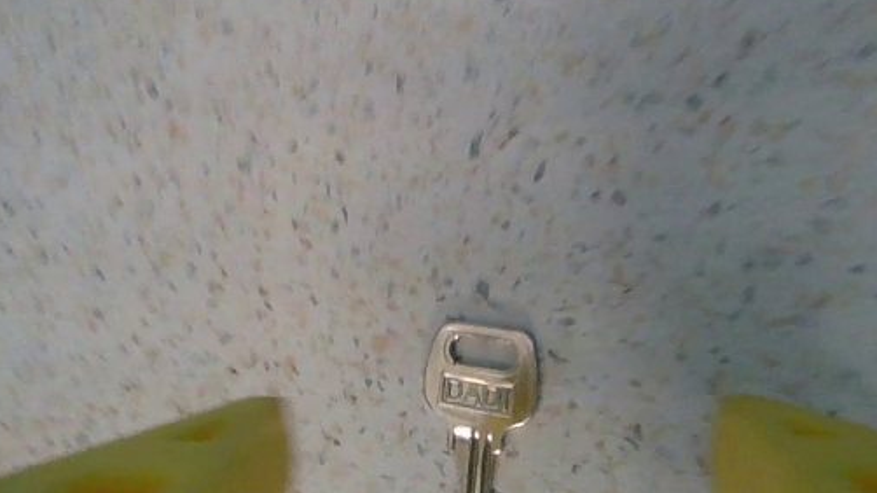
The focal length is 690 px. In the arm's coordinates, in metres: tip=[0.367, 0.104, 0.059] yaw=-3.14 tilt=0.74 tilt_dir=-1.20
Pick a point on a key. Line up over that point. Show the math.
Key: at (481, 371)
Spot straight below the gripper: (573, 400)
Offset right in the image: about -0.020 m
Offset up in the image: about 0.006 m
Image right, in the arm's axes = (cos(yaw), sin(yaw)) = (cos(-3.14), sin(-3.14)) = (-1.000, -0.002)
Image up, in the arm's axes = (-sin(yaw), cos(yaw)) = (0.002, -1.000)
Move = offset right * image right + offset up * image up = -0.020 * (-1.000, -0.002) + 0.006 * (0.002, -1.000) = (0.020, -0.006) m
Goal = tip + move = (0.367, 0.104) + (0.020, -0.006) = (0.387, 0.098) m
Length of the move = sqrt(0.020^2 + (-0.006)^2) = 0.021 m
Lined up already (within 0.02 m)? 0.021 >= 0.02, so no
